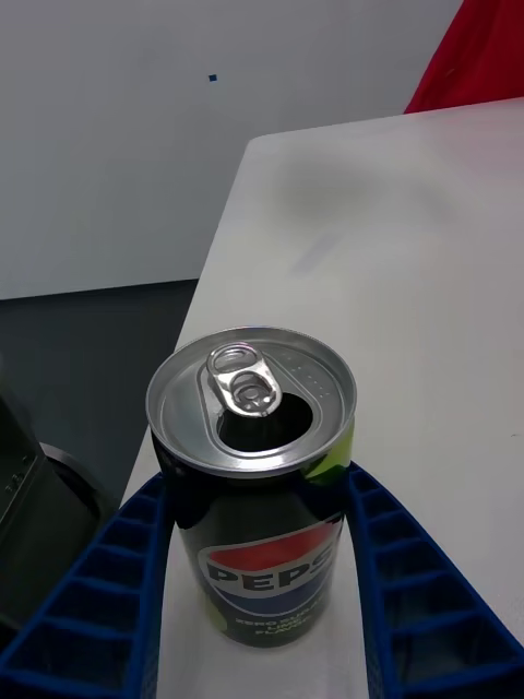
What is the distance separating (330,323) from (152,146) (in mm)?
1534

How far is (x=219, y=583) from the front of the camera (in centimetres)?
12.3

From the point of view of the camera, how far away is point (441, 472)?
19.8 cm

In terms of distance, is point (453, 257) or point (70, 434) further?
point (70, 434)

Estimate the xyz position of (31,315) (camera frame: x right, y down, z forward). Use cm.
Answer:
(-103.1, -17.2, 194.3)

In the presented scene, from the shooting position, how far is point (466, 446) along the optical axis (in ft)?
0.681

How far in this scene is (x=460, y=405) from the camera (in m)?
0.228

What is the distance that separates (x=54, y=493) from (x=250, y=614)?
0.851 feet

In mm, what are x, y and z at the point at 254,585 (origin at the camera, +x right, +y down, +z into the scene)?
(-1, 65, 119)

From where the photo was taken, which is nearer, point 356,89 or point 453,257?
point 453,257

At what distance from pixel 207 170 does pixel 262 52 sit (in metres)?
0.425

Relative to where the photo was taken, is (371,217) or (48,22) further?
(48,22)

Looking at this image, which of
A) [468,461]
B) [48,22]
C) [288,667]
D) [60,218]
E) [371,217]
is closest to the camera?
[288,667]

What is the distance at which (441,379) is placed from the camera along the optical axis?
24.5cm

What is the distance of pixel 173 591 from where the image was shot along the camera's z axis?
16.6 centimetres

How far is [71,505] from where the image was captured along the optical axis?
0.353m

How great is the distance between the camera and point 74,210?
1739mm

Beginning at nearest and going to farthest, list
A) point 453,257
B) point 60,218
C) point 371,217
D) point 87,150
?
point 453,257 < point 371,217 < point 87,150 < point 60,218

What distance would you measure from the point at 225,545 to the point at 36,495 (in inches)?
10.46

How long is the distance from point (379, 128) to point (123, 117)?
112.8 cm

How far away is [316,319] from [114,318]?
1.692 metres

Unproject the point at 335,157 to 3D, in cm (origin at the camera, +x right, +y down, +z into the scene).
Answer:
(11.4, -28.3, 62.0)

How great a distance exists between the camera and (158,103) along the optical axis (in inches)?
58.12
